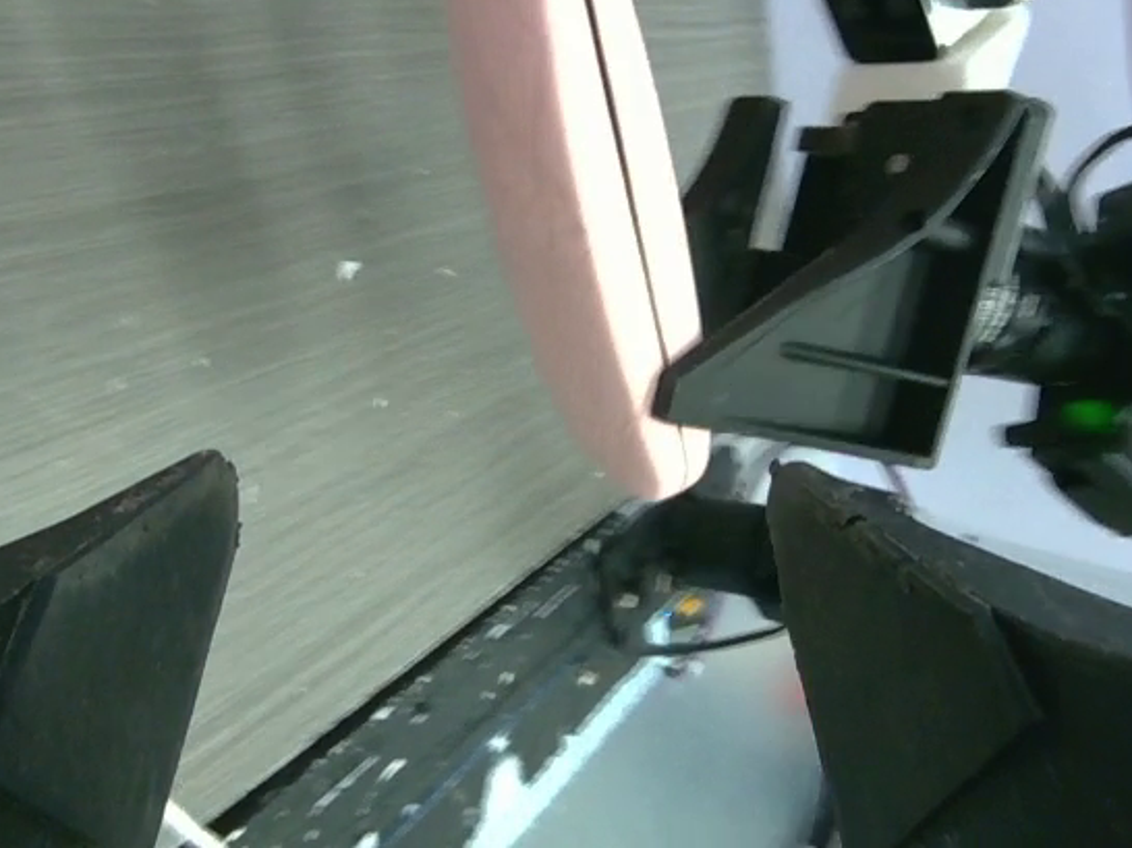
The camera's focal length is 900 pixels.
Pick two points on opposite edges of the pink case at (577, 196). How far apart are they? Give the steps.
Actual span ≈ 4.5 cm
Edges: (492, 218), (673, 172)
Span in pixels = √((673 - 492)² + (218 - 172)²) = 187 px
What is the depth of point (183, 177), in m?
0.330
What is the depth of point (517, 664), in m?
0.495
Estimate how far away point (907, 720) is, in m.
0.096
